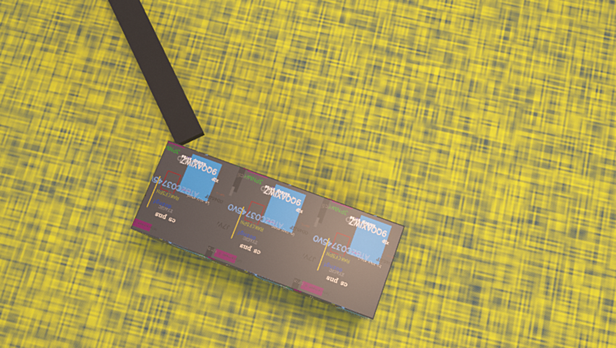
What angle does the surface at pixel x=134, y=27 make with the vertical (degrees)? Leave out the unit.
90
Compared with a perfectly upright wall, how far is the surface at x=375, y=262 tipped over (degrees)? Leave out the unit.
90
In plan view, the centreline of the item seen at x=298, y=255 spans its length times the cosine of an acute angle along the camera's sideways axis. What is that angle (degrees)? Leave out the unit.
20
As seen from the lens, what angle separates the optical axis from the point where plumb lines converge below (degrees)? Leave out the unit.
12
